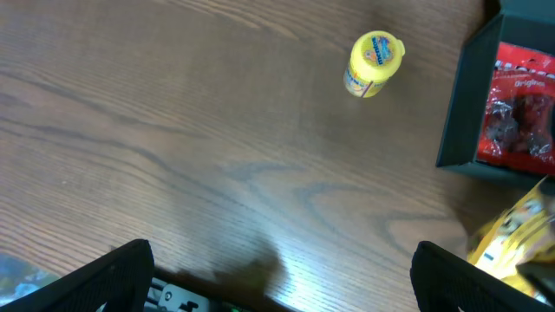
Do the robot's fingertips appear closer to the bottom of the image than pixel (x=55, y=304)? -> No.
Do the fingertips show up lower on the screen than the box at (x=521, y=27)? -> Yes.
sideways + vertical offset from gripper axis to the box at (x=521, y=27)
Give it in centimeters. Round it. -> Move the gripper 28 centimeters to the right and 6 centimeters up.
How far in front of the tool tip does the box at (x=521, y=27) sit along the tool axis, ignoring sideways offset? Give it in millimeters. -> About 289 millimeters, forward only.
